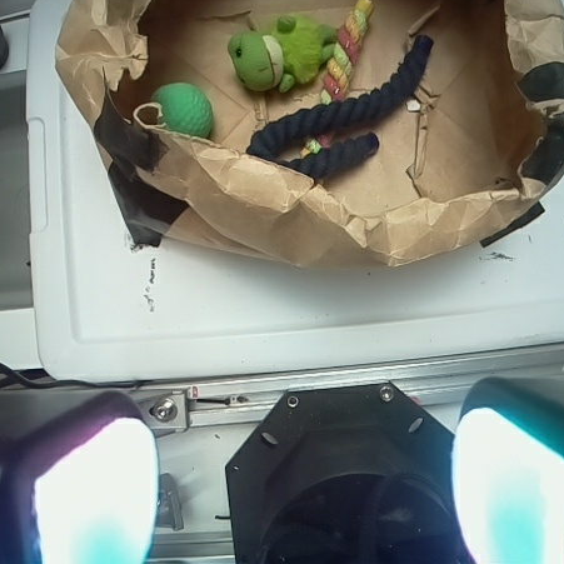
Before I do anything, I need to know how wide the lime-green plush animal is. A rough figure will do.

4 centimeters.

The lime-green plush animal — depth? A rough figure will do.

25 centimeters.

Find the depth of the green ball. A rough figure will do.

26 centimeters.

